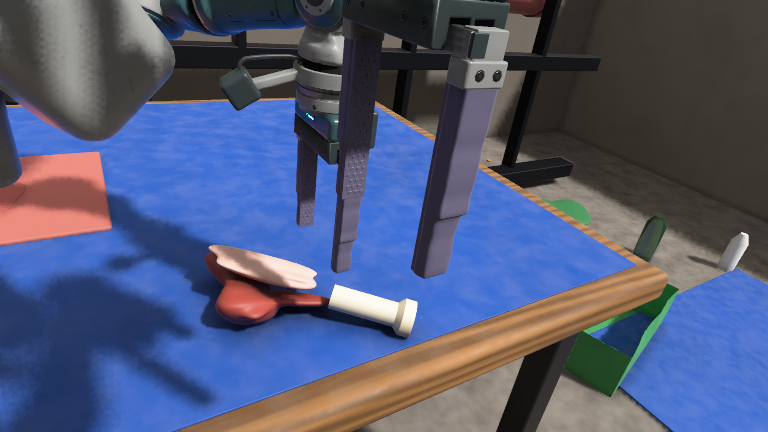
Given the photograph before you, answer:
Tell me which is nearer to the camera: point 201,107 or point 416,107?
point 201,107

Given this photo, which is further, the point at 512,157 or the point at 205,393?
the point at 512,157

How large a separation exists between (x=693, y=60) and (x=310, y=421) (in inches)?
144.97

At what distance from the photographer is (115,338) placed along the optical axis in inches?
18.41

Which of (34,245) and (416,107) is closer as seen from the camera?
(34,245)

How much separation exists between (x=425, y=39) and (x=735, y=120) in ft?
11.89

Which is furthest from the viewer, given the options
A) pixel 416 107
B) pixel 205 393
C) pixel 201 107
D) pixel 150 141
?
pixel 416 107

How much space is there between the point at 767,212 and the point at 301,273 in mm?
3455

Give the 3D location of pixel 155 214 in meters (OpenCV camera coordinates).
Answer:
(-0.337, -0.002, 0.679)

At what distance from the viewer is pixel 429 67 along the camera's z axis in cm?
211.0

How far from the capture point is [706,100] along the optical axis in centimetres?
309.6

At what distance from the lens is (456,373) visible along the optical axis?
0.51m

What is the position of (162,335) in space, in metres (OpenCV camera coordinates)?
(-0.230, 0.124, 0.479)

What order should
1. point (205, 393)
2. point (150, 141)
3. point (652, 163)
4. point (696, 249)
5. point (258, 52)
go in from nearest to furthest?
point (205, 393) < point (150, 141) < point (258, 52) < point (696, 249) < point (652, 163)

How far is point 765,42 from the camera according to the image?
2.78 m

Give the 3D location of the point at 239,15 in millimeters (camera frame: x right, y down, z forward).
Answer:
(-126, -175, 403)

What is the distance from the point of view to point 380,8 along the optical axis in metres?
0.21

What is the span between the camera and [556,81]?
3.81 metres

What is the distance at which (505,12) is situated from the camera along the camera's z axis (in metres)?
0.19

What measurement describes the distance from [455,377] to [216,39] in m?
2.32

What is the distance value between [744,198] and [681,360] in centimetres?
194.6

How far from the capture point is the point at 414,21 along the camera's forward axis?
189mm

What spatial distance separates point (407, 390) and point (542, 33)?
7.855ft
